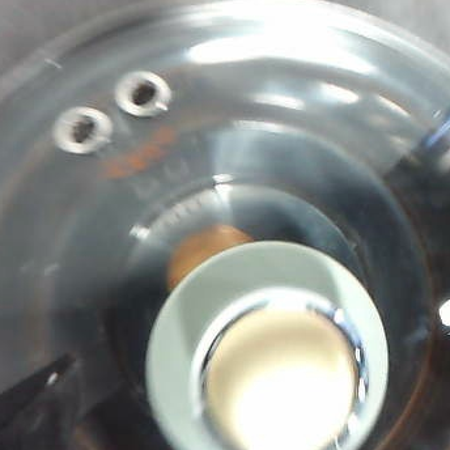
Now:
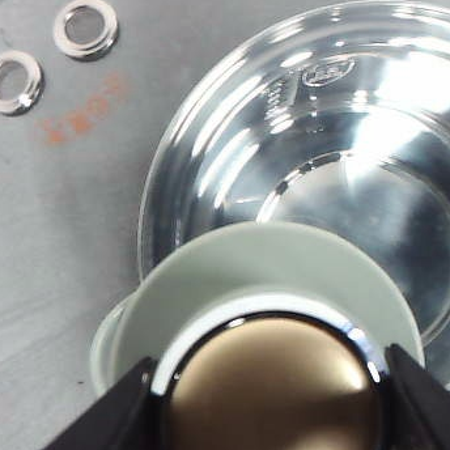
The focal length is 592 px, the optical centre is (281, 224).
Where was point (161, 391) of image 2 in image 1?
moved
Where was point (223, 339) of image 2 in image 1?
moved
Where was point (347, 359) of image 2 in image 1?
moved
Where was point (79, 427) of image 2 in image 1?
on the gripper
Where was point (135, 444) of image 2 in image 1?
on the gripper
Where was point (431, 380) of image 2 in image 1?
on the gripper
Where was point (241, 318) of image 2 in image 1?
moved
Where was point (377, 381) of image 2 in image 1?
on the gripper
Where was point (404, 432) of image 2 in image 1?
on the gripper
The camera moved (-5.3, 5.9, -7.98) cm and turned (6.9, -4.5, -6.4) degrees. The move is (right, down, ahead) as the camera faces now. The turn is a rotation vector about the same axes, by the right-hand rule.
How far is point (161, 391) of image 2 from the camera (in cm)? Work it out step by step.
In image 1: it moved, so can't triangulate
Estimated depth ≈ 9.1 cm
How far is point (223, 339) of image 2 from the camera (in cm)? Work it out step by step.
In image 1: it moved, so can't triangulate
Estimated depth ≈ 9.1 cm
